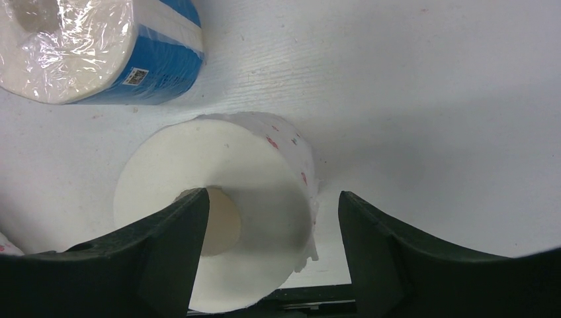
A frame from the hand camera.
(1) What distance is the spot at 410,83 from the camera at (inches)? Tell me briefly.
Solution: Depth: 9.1 inches.
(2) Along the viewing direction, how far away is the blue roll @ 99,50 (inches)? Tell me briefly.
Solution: About 6.1 inches.
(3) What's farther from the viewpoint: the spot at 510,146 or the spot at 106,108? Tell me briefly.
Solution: The spot at 106,108 lies farther out.
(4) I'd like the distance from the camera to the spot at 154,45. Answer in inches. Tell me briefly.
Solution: Around 6.8 inches.
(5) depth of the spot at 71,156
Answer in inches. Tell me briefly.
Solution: The spot at 71,156 sits about 11.3 inches away.
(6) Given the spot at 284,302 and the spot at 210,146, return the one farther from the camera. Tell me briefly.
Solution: The spot at 284,302, I'd say.
